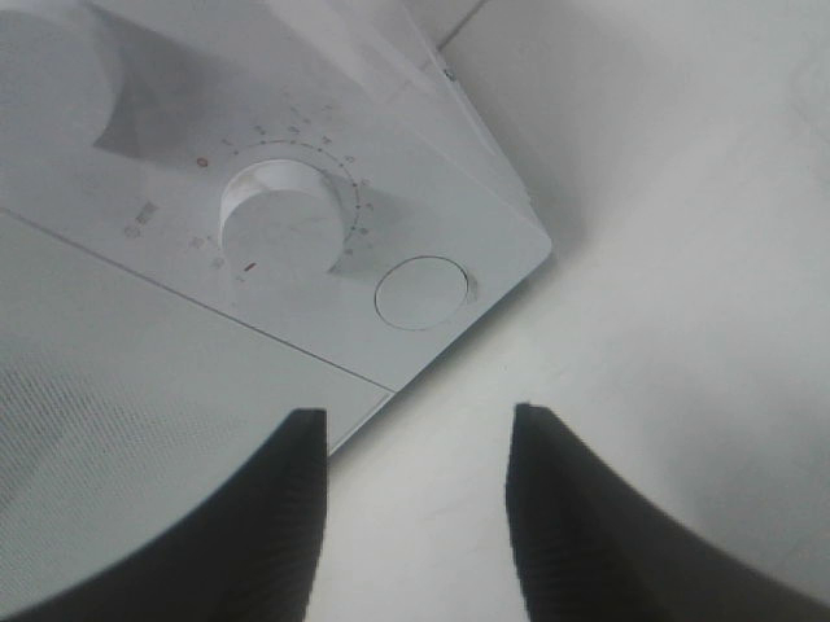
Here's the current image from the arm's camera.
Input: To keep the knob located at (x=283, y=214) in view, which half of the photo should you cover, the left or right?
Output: right
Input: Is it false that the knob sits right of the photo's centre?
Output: yes
